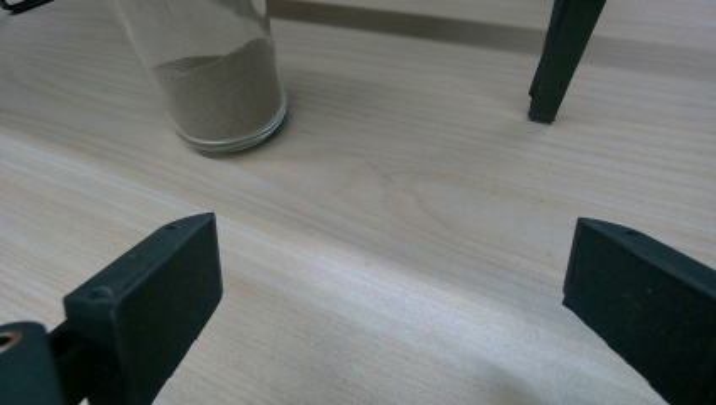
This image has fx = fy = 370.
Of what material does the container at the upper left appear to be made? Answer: It appears to be made of clear glass or a similar transparent material.
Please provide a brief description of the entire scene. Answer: The photograph shows a pale surface with a wood-grain pattern, viewed between two dark gripper jaws at the lower left and lower right. A clear container partly filled with greyish-brown, powder-like material stands at the upper left. A dark, leg-like object reaches down to the surface at the upper right.
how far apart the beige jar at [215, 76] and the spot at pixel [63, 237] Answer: Roughly 13.3 centimeters
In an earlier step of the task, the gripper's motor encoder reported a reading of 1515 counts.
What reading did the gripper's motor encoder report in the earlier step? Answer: 1515 counts
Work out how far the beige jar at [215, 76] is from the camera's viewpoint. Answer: Roughly 22.2 centimeters
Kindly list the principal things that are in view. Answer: Gripper jaws, clear container with powder, dark leg-like object, pale wood-grain surface
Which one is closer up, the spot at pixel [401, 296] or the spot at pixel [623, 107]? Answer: The spot at pixel [401, 296]
